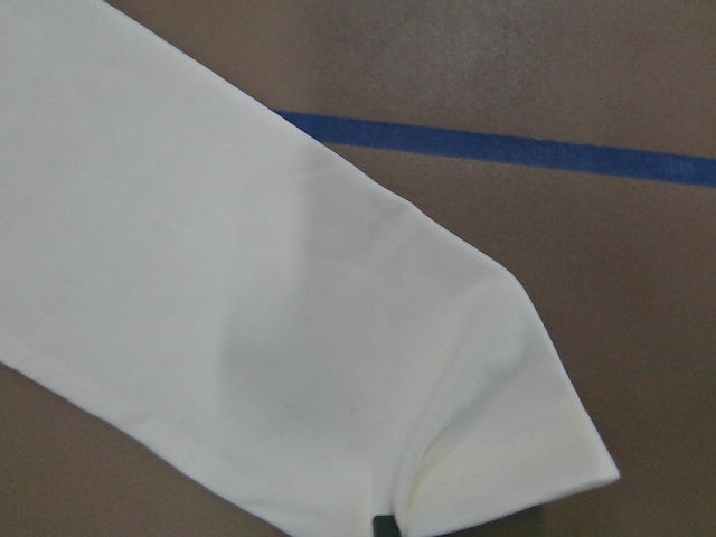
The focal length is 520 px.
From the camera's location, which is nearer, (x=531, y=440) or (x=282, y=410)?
(x=531, y=440)

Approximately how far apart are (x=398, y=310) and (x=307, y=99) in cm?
8.6

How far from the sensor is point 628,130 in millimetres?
185

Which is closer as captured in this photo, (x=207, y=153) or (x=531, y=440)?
(x=531, y=440)

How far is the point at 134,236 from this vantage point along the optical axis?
0.641ft

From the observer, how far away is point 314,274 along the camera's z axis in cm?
19.0

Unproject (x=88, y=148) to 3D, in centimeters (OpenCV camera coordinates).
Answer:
(-10.5, -4.6, 20.0)

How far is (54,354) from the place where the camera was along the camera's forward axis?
194 mm

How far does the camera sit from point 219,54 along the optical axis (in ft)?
0.65

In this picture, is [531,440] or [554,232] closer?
[531,440]

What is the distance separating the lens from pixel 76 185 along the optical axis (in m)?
0.20

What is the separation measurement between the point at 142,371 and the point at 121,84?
0.363 feet

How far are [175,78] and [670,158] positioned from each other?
185mm

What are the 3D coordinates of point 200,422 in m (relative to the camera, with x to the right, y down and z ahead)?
(-0.058, 0.057, 0.188)

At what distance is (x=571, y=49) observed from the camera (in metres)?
0.19

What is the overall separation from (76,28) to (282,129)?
0.307 feet

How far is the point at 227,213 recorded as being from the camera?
19.4 cm

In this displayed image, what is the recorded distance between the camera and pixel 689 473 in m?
0.18

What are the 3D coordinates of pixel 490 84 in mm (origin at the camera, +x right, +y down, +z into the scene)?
(48, -67, 190)

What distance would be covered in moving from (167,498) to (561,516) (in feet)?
0.46

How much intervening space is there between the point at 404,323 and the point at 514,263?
0.04 meters
